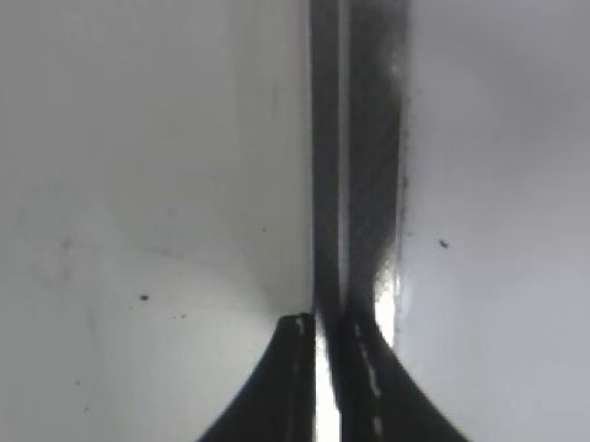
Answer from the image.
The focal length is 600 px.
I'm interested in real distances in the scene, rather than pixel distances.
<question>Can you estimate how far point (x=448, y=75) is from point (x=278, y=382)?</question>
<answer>59 mm.</answer>
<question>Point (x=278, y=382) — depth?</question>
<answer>92 mm.</answer>
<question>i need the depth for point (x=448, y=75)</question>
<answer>105 mm.</answer>
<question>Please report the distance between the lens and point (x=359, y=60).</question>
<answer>105 mm.</answer>
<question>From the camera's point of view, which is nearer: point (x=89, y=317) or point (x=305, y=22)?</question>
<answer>Point (x=305, y=22).</answer>
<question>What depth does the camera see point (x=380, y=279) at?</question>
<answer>124 mm.</answer>
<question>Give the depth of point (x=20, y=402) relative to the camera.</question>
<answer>142 mm.</answer>
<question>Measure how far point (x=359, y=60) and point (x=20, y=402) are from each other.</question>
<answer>108 mm.</answer>
